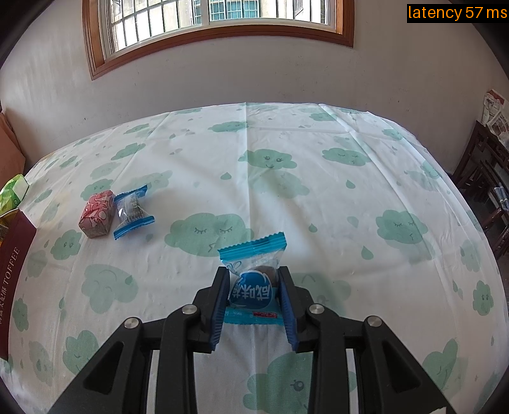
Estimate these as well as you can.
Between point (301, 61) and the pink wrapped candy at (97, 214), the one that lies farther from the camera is point (301, 61).
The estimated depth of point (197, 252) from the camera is 0.14 meters.
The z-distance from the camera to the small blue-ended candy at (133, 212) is 0.15 meters.
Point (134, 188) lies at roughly 0.20 meters from the camera.
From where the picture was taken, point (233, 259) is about 0.11 meters away.
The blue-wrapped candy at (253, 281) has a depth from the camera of 0.10 meters.
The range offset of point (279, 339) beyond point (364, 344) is 0.05 meters.
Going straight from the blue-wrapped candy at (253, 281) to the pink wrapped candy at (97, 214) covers 0.16 meters.
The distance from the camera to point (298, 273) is 0.13 meters.
